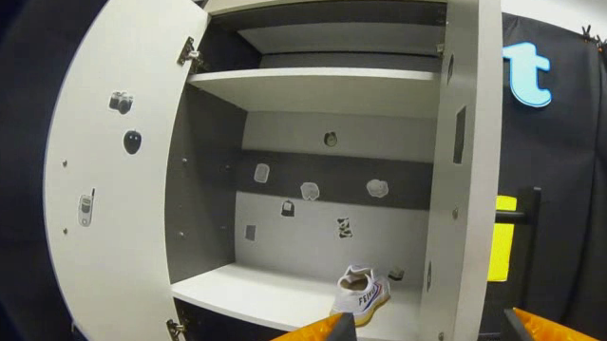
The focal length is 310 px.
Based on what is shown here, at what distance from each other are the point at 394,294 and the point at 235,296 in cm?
32.8

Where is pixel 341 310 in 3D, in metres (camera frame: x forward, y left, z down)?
(0.437, -0.043, 0.248)

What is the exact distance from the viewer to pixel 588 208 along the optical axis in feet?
2.222

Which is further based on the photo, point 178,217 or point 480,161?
point 178,217

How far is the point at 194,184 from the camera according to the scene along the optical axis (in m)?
0.634

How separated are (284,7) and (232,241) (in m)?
0.627

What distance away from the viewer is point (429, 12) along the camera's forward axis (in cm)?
41.5

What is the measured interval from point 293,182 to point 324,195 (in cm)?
8.8

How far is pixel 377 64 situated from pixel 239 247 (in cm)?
62.9

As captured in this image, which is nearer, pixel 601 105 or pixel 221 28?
pixel 221 28

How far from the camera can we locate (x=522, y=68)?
30.70 inches

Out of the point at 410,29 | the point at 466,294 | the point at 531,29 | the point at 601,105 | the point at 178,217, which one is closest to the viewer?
the point at 466,294

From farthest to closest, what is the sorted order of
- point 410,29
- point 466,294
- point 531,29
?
point 531,29, point 410,29, point 466,294

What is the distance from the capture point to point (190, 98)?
22.76 inches

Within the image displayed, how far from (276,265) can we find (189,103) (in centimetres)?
47.4

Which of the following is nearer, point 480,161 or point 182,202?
point 480,161

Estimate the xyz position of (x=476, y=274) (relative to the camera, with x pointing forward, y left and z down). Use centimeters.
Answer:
(12.4, -8.1, 6.0)

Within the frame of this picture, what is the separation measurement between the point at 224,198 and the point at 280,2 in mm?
507

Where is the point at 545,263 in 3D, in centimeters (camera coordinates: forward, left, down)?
(72.1, -76.4, 36.3)

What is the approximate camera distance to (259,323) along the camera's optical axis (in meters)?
0.451

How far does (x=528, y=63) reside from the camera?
0.774 meters

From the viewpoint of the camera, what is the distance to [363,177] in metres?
0.690

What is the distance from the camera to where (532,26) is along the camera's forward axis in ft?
2.647
